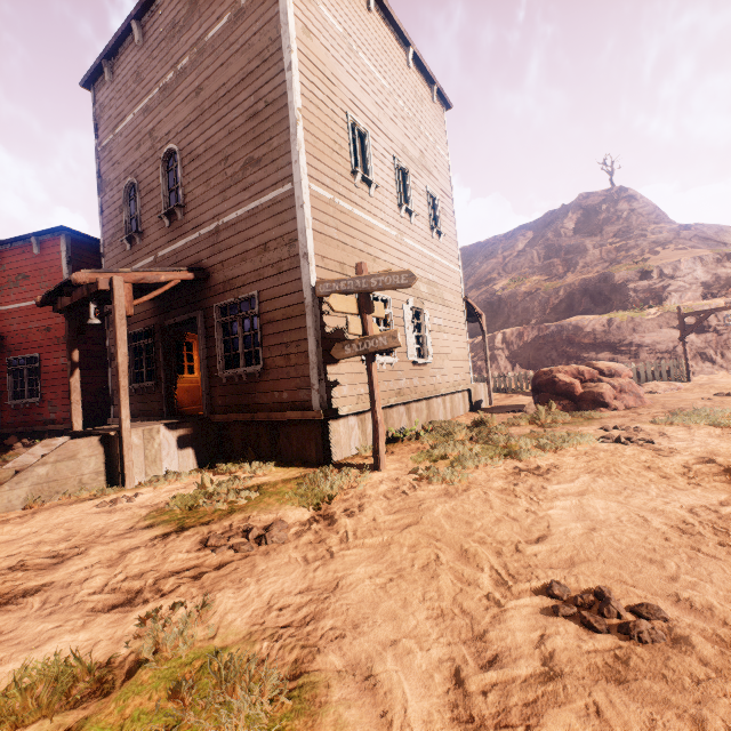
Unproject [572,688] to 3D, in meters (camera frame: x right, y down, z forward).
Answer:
(0.98, 1.52, 1.72)

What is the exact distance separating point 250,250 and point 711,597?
753cm

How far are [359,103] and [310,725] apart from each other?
10033 mm

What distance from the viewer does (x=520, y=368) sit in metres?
20.8

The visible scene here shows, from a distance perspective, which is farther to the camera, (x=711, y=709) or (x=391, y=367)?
(x=391, y=367)

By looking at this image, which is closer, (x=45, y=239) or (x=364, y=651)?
(x=364, y=651)

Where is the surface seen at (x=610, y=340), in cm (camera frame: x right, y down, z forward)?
(1238, -124, 1847)

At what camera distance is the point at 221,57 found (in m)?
7.56

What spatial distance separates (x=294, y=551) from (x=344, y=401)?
11.8ft

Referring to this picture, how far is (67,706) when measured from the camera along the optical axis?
187 centimetres

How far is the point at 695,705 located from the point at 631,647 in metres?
0.33

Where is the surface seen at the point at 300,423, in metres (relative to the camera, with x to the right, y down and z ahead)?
(-1.16, 1.04, 6.60)

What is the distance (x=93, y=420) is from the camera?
1184 centimetres

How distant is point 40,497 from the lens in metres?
5.67

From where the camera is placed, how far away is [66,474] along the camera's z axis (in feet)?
19.7

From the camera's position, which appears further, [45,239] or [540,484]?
[45,239]

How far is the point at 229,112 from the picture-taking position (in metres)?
7.43

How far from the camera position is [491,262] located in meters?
44.0

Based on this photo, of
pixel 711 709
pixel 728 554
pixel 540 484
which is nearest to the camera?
pixel 711 709

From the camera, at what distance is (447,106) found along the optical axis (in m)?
13.3

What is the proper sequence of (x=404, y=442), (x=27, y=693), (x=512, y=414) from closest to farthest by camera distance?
(x=27, y=693) → (x=404, y=442) → (x=512, y=414)

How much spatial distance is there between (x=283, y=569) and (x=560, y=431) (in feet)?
21.3

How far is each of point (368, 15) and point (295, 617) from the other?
12.3m
